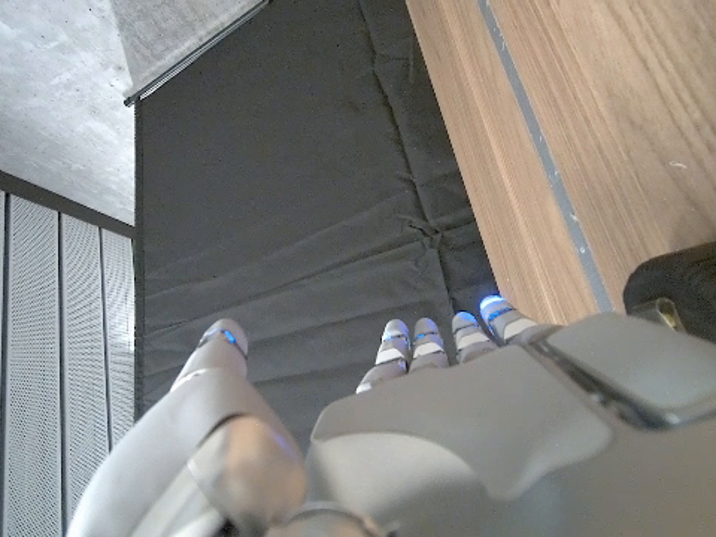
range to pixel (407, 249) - 659 millimetres
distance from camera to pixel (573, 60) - 215 millimetres
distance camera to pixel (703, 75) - 142 millimetres
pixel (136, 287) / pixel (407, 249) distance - 734 millimetres
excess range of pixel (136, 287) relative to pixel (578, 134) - 628 millimetres
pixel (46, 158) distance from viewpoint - 1226 millimetres
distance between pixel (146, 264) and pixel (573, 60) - 973 millimetres
